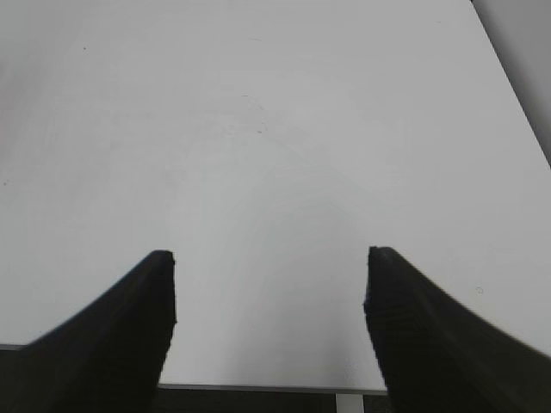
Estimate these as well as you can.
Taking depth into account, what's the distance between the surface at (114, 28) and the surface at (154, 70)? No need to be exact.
4 in.
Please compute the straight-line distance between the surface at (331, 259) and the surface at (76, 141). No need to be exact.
12 in.
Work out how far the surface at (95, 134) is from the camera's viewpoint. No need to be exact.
18 in.
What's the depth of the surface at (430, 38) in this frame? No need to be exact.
24 in.
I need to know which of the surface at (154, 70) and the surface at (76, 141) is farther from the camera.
The surface at (154, 70).
